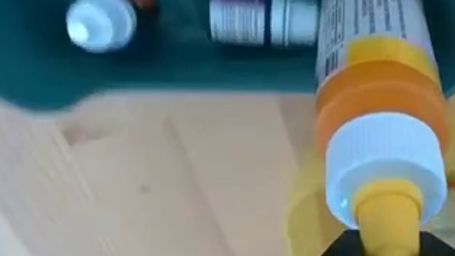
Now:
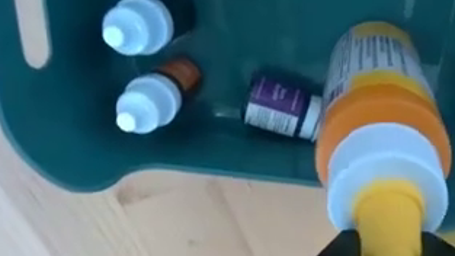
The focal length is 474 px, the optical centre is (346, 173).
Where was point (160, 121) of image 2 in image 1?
[117, 39]
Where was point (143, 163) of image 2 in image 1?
[102, 86]
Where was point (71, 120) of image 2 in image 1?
[21, 36]
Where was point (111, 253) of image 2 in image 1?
[57, 198]
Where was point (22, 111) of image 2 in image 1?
out of view
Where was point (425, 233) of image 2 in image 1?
on the gripper
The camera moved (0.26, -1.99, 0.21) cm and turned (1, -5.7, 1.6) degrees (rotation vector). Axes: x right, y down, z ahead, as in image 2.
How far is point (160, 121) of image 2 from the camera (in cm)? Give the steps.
In image 1: (117, 39)
Lens distortion: small
Without the rotation = (117, 39) rotated by (-1, 5.7, -1.6) degrees = (170, 59)
Disparity in y = 59 - 121 = -62 px
Pixels from centre = 59 - 173 = -114 px
Depth = (focal length * move down - pixels from centre * move ahead) / disparity = (474 * (-1.99) - (-114) * 0.21) / (-62) = (-943.26 - (-23.94)) / (-62) = -919.32 / (-62) = 14.8 cm
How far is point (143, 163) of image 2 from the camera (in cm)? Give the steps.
In image 1: (102, 86)
Lens distortion: small
Without the rotation = (102, 86) rotated by (-1, 5.7, -1.6) degrees = (157, 104)
Disparity in y = 104 - 163 = -59 px
Pixels from centre = 104 - 173 = -69 px
Depth = (focal length * move down - pixels from centre * move ahead) / disparity = (474 * (-1.99) - (-69) * 0.21) / (-59) = (-943.26 - (-14.49)) / (-59) = -928.77 / (-59) = 15.7 cm
